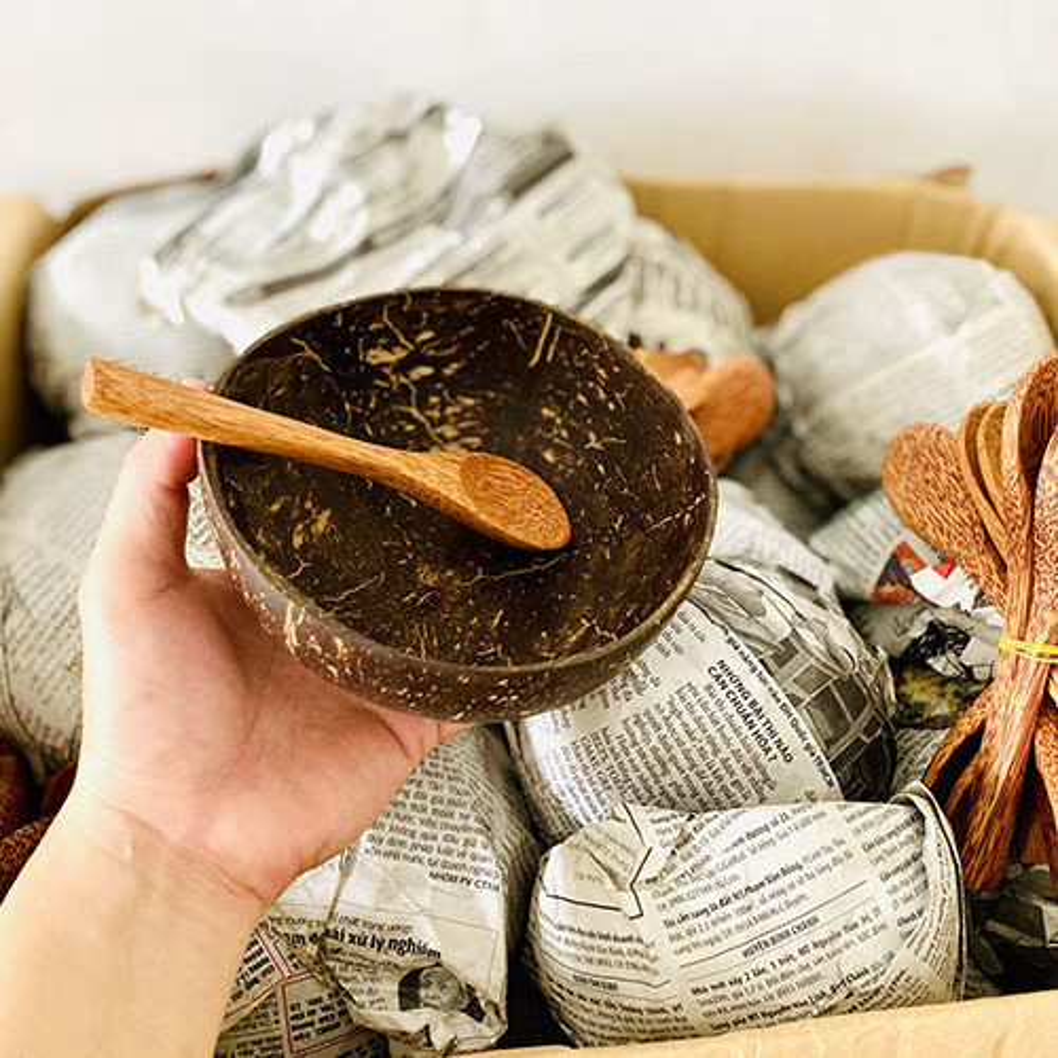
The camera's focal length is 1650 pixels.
Give an estimate of the overall length of the light wood spoon at pixel (403, 470). In centimeters, please. Digits only.
12.6
What is the true 3D distance from the light wood spoon at pixel (403, 470) to the coconut shell bowl at pixel (434, 566) in centimeters? Digits only.
4.6
I'm curious how wide the coconut shell bowl at pixel (434, 566) is. In centimeters, please. Digits only.
13.6
